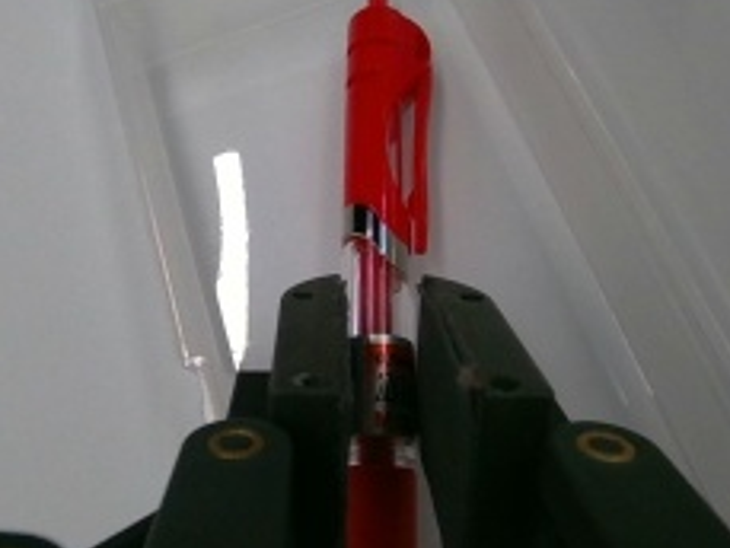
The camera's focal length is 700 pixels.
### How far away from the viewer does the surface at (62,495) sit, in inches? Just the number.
4.6

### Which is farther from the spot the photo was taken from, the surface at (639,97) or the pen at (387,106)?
surface at (639,97)

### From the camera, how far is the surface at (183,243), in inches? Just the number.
5.2

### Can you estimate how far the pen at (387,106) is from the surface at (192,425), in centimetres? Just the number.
6.3

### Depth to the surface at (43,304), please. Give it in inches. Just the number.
5.1

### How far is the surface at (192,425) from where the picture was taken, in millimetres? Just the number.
119

